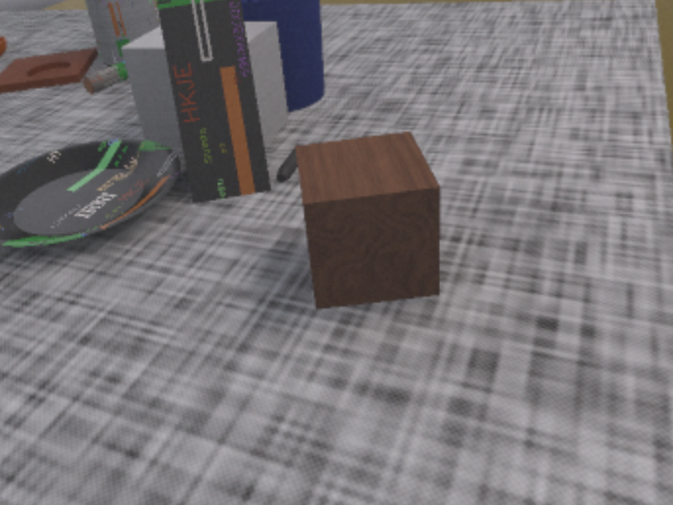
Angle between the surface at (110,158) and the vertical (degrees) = 67
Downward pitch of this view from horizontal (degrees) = 35
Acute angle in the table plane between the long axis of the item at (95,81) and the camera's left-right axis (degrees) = 55
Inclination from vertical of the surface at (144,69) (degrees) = 0
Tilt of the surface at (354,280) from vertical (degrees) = 0
